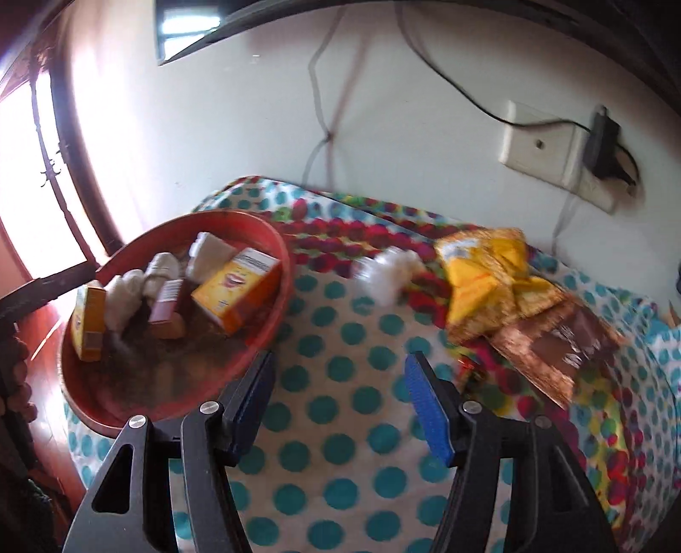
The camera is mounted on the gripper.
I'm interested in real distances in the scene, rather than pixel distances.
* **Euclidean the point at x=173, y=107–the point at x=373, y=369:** 67.5 centimeters.
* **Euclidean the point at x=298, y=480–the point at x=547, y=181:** 39.9 centimeters.
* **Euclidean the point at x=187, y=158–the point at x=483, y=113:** 62.0 centimeters.
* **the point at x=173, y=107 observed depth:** 40.6 centimeters.
